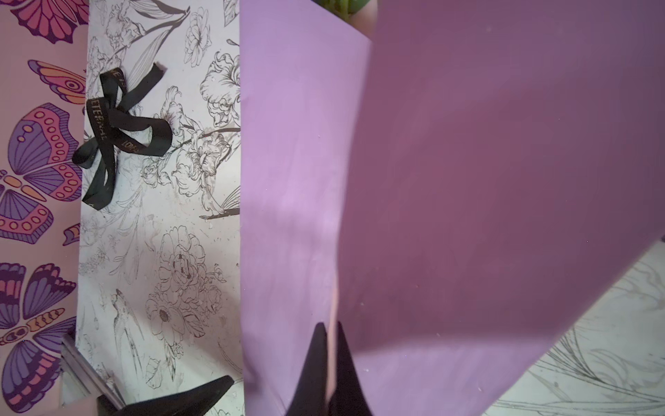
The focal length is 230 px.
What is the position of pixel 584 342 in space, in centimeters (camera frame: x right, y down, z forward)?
(14.2, 7.2, 12.8)

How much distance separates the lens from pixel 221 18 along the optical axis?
270 millimetres

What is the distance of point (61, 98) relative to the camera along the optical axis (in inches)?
19.13

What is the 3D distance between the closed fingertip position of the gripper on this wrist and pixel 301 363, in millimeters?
132

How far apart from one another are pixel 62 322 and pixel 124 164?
435 mm

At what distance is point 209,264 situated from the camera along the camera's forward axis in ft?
0.924

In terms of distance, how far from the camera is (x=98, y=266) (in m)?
0.436

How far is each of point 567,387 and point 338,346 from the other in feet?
0.499

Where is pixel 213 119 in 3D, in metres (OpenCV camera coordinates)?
(-0.134, -0.092, 0.277)

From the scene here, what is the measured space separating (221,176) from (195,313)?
16.7 cm

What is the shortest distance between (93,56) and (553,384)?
0.744m

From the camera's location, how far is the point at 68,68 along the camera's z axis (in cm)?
49.0

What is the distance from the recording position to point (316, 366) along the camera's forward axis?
7.0 cm

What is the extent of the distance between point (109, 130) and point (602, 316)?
23.07 inches

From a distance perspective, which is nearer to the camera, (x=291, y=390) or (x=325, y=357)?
(x=325, y=357)

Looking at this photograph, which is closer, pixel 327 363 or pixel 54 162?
pixel 327 363

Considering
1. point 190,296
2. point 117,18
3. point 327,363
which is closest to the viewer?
point 327,363

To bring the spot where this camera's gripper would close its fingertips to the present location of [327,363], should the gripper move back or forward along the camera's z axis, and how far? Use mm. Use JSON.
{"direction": "back", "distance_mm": 23}

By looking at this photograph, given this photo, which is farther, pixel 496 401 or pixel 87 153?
pixel 87 153

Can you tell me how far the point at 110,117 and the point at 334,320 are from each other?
45.4 cm

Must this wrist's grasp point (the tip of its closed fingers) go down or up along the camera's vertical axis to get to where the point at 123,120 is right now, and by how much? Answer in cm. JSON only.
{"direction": "up", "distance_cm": 17.0}

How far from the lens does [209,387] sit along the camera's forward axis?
202mm

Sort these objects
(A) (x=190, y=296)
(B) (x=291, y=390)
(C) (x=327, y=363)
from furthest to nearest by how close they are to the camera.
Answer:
(A) (x=190, y=296) > (B) (x=291, y=390) > (C) (x=327, y=363)

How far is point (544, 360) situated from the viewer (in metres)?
0.136

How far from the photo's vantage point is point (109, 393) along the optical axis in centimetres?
41.6

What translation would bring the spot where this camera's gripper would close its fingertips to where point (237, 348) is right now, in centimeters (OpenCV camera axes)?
(-9.8, 10.1, 16.5)

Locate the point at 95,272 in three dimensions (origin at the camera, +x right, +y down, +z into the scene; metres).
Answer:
(-0.441, 0.125, 0.445)
